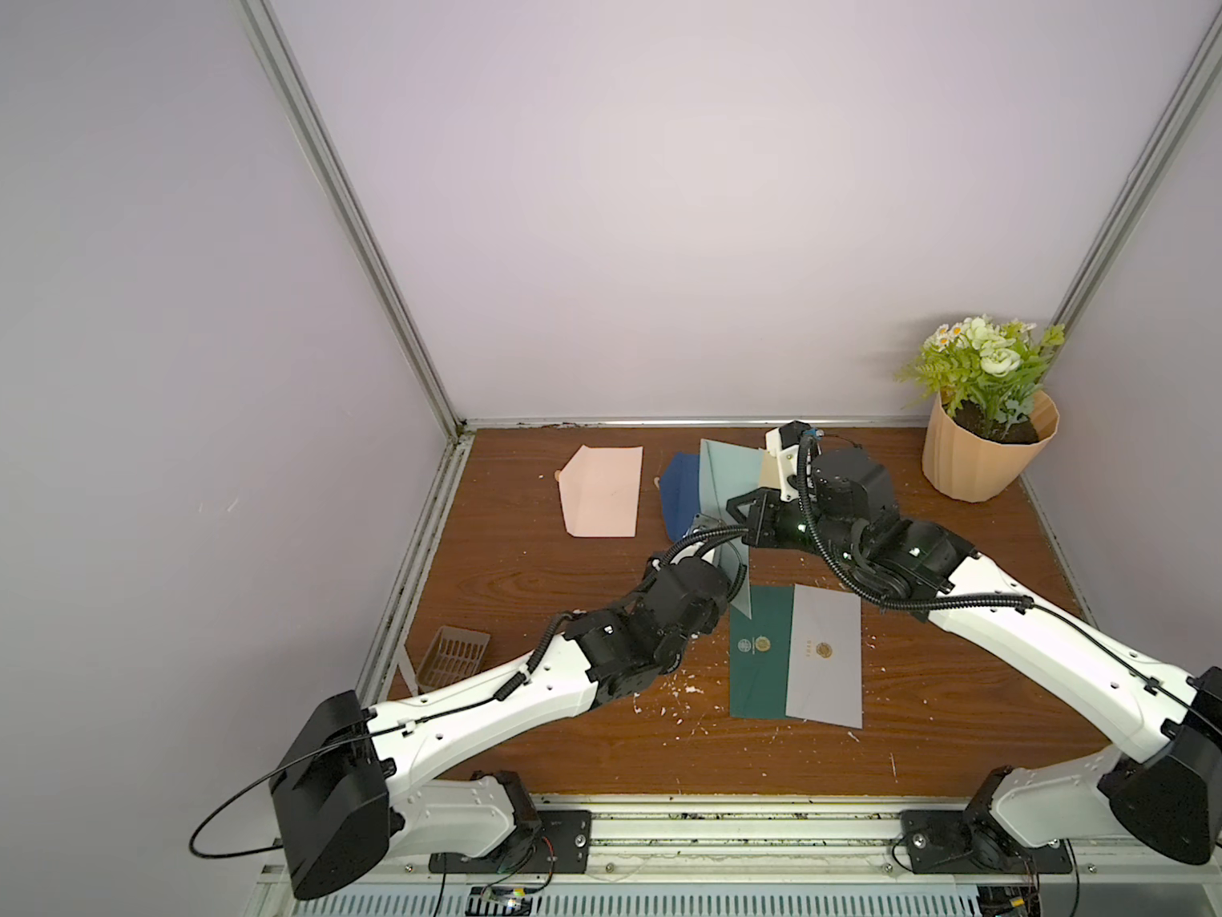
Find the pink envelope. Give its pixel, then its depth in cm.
(600, 486), 112.9 cm
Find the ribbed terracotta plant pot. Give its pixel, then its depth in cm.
(965, 465), 100.9 cm
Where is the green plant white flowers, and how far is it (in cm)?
(987, 367), 89.9 cm
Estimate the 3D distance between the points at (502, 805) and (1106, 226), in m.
1.187
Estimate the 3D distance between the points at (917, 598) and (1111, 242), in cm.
77.7
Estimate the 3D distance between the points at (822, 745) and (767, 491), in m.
0.430
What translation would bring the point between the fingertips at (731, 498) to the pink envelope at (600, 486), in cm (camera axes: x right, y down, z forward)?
-23.0, -0.7, 39.5
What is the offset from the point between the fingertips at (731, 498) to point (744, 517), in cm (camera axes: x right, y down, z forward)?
1.4, 2.1, -3.5
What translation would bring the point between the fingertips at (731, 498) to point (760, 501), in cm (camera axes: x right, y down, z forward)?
2.6, -0.1, -9.8
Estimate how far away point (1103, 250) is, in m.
0.936
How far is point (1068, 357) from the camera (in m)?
1.069
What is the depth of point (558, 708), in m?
0.517
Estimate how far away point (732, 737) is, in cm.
83.5
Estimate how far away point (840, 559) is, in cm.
58.6
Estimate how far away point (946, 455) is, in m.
1.031
